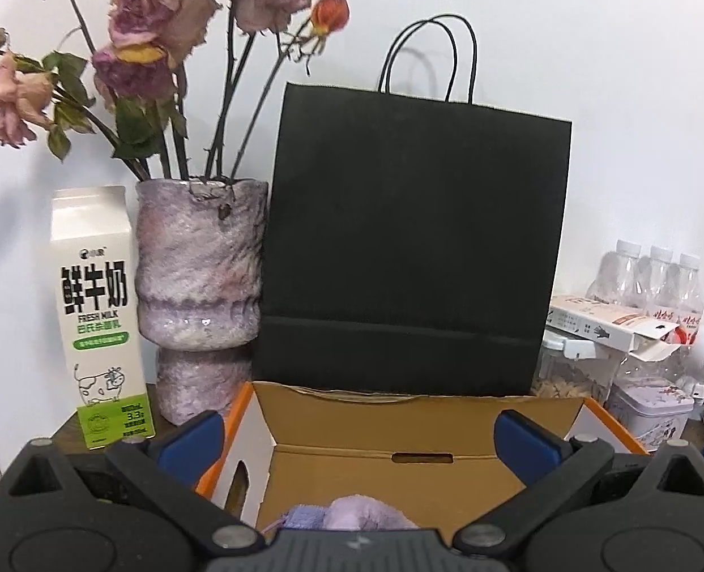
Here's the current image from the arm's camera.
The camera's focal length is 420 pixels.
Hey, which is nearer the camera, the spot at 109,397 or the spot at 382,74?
spot at 109,397

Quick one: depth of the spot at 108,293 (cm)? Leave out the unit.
31.0

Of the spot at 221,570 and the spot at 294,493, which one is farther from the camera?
spot at 294,493

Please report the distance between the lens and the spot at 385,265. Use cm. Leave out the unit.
35.1

